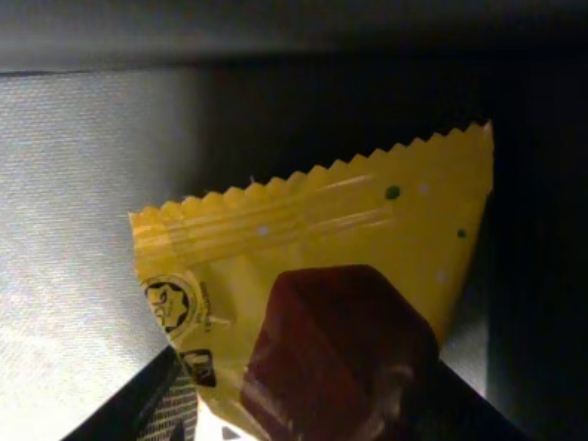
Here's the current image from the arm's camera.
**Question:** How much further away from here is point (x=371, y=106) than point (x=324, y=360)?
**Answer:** Point (x=371, y=106) is 2.3 centimetres farther back.

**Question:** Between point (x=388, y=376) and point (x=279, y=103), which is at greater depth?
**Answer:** Point (x=279, y=103).

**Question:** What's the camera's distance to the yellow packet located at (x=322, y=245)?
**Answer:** About 7.5 centimetres from the camera.

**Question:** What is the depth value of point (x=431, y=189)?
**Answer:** Roughly 7.7 centimetres from the viewpoint.

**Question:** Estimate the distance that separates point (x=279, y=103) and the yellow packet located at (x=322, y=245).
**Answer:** About 3.2 centimetres apart.

